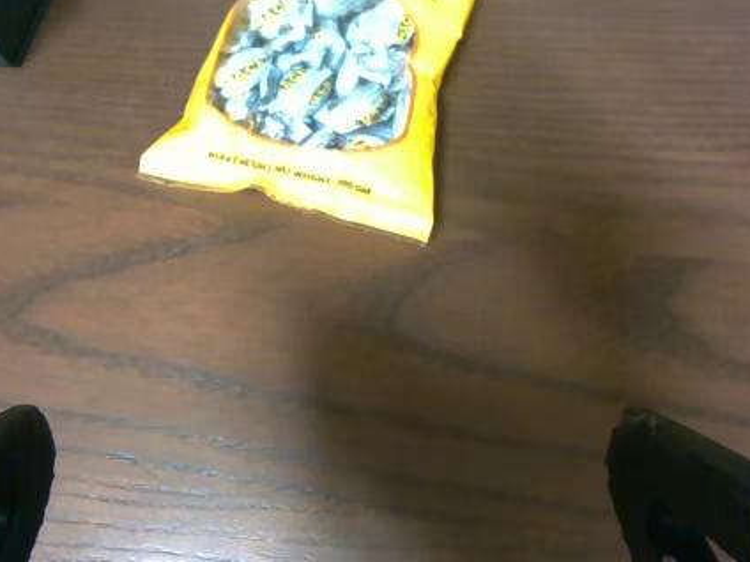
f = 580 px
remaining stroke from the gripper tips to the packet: 138 millimeters
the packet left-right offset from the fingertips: left: 8 millimeters
